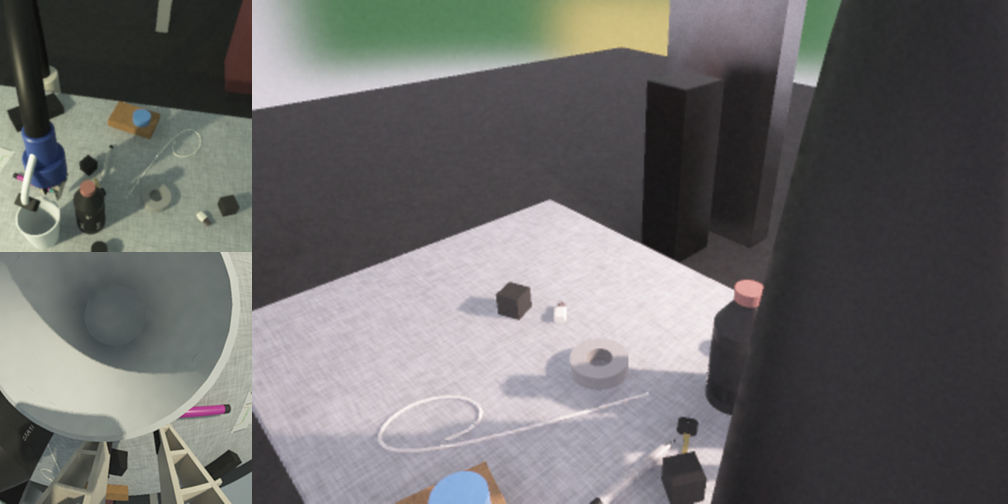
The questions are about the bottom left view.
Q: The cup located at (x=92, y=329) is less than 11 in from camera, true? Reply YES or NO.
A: YES
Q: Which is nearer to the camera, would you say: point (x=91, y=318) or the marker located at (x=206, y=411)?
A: point (x=91, y=318)
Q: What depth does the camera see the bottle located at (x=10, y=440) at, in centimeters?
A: 5
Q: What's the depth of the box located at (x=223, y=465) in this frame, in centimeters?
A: 18
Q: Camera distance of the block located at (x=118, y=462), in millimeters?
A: 163
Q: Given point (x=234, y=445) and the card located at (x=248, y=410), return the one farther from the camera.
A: point (x=234, y=445)
